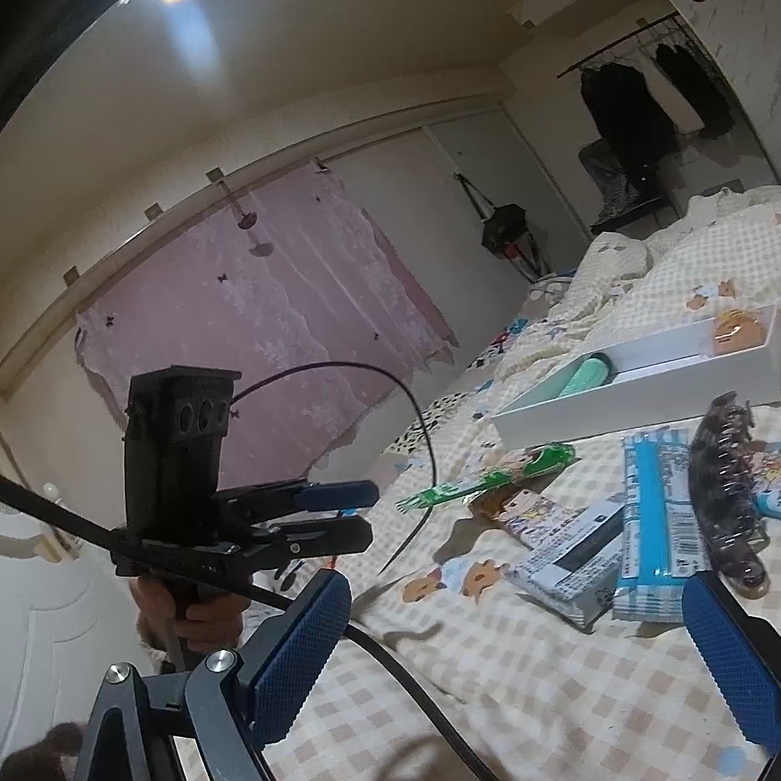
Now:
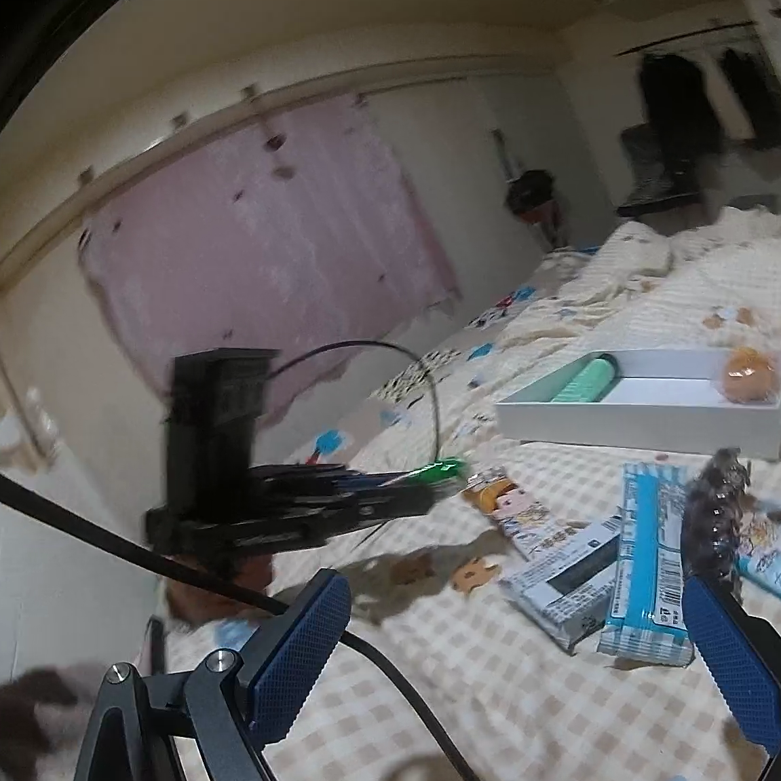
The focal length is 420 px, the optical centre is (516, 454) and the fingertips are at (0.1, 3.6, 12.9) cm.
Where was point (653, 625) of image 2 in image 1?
[671, 579]
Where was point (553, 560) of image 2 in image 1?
[559, 542]
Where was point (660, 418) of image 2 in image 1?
[654, 389]
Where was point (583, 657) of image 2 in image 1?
[602, 632]
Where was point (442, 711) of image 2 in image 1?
[453, 713]
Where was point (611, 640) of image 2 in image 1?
[627, 603]
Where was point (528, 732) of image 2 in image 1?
[546, 721]
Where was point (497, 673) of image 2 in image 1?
[511, 668]
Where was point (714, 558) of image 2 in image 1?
[727, 499]
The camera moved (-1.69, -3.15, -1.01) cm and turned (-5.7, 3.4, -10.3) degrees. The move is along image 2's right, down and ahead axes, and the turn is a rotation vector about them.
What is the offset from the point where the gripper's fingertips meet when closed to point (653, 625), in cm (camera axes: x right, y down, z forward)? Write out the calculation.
Same point in image 1: (671, 579)
Lens distortion: too large to triangulate
Depth ≈ 15.8 cm
Right of the camera ≈ 5.7 cm
Down from the camera ≈ 7.1 cm
From the fingertips = (right, down, depth) - fingertips = (5.7, 7.1, 15.8) - (0.1, 3.6, 12.9) = (5.6, 3.5, 2.9) cm
Between the fingers? no
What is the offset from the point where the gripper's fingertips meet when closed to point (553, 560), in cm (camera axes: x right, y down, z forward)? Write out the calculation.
Same point in image 1: (559, 542)
Lens distortion: small
Without the rotation = (559, 542) rotated by (5.7, -3.4, 10.3) degrees = (521, 503)
Parallax in y = 503 - 560 = -57 px
Pixels from centre = 503 - 454 = 49 px
Depth = (focal length * move down - pixels from centre * move ahead) / parallax = (420 * (-3.15) - 49 * (-1.01)) / (-57) = (-1323 - (-49.49)) / (-57) = -1273.51 / (-57) = 22.3 cm
Right of the camera ≈ 2.0 cm
Down from the camera ≈ 5.8 cm
From the fingertips = (right, down, depth) - fingertips = (2.0, 5.8, 22.3) - (0.1, 3.6, 12.9) = (1.9, 2.2, 9.4) cm
Between the fingers? no
